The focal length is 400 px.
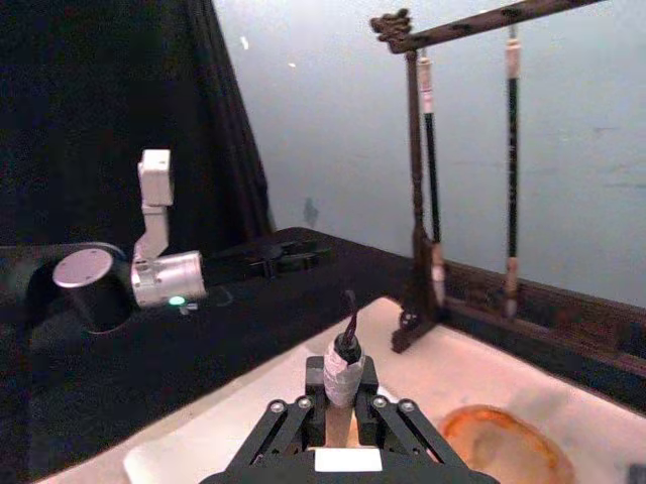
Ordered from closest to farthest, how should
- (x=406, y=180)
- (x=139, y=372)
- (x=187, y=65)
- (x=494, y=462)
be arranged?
(x=494, y=462) → (x=139, y=372) → (x=406, y=180) → (x=187, y=65)

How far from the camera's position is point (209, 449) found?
388 mm

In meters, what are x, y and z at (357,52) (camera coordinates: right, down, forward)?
(0.062, -0.316, 0.658)

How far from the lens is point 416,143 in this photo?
0.418 m

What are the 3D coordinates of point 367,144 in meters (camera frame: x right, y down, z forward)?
(0.086, -0.177, 0.718)

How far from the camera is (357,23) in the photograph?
2.081ft

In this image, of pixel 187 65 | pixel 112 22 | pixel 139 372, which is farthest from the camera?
pixel 187 65

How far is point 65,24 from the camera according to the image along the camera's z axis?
31.66 inches

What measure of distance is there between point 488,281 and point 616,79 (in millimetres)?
239

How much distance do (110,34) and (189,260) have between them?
0.696 metres

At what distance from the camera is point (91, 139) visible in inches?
34.19

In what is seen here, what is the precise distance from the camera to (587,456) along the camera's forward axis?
0.317 m

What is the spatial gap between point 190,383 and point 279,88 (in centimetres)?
65.2

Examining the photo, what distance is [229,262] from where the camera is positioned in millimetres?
464

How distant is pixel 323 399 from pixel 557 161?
453 millimetres

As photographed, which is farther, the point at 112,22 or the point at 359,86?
the point at 112,22

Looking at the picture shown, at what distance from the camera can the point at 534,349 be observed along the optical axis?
438 mm

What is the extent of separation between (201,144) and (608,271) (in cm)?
89.9

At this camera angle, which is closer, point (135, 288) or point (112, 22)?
point (135, 288)

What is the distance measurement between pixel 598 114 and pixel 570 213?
0.116 metres

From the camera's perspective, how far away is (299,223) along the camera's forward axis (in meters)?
1.031

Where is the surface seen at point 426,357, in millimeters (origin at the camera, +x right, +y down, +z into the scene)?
(124, 135, 464)

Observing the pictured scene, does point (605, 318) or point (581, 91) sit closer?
point (605, 318)
